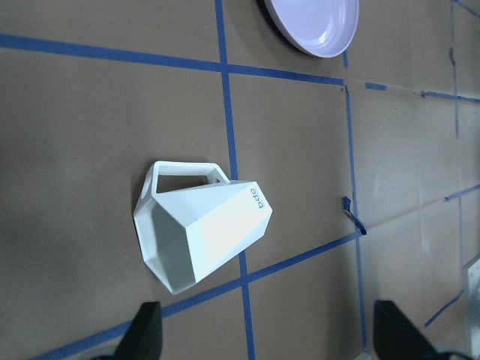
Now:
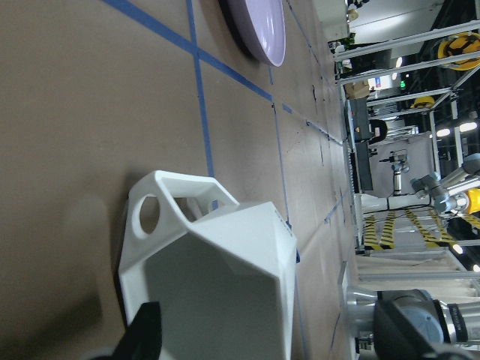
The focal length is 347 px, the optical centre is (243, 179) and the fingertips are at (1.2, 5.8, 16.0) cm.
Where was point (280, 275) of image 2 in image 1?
[186, 227]
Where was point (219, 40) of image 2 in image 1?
[259, 50]
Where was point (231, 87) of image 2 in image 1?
[271, 86]
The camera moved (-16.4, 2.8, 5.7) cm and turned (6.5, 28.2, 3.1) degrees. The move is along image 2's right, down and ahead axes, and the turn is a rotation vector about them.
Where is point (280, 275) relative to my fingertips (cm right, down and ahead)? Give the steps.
In image 1: (186, 227)
Lens distortion: small
Corrected for the turn = (186, 227) rotated by (-6.5, -28.2, -3.1) degrees = (-23, 295)
Shift in x = -23 - 280 = -303 px
Pixels from centre = -23 - 243 = -266 px
Depth = (focal length · move right - pixels from centre · move ahead) / shift = (347 · (-16.4) - (-266) · 5.7) / (-303) = (-5690.8 - (-1516.2)) / (-303) = -4174.6 / (-303) = 13.8 cm
Right of the camera = (x - centre x) · depth / focal length = (280 - 243) · 13.8 / 347 = 1.5 cm
Down from the camera = (y - centre y) · depth / focal length = (275 - 179) · 13.8 / 347 = 3.8 cm
From the fingertips = (right, down, depth) - fingertips = (1.5, 3.8, 13.8) - (1.2, 5.8, 16.0) = (0.3, -2.0, -2.2) cm
Between the fingers? no
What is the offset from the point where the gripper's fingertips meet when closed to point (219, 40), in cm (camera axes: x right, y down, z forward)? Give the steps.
In image 1: (259, 50)
Lens distortion: small
Corrected for the turn = (259, 50) rotated by (-6.5, -28.2, -3.1) degrees = (73, 87)
Shift in x = 73 - 219 = -146 px
Pixels from centre = 73 - 243 = -170 px
Depth = (focal length · move right - pixels from centre · move ahead) / shift = (347 · (-16.4) - (-170) · 5.7) / (-146) = (-5690.8 - (-969)) / (-146) = -4721.8 / (-146) = 32.3 cm
Right of the camera = (x - centre x) · depth / focal length = (219 - 243) · 32.3 / 347 = -2.2 cm
Down from the camera = (y - centre y) · depth / focal length = (40 - 179) · 32.3 / 347 = -12.9 cm
From the fingertips = (right, down, depth) - fingertips = (-2.2, -12.9, 32.3) - (1.2, 5.8, 16.0) = (-3.4, -18.7, 16.3) cm
Between the fingers? no
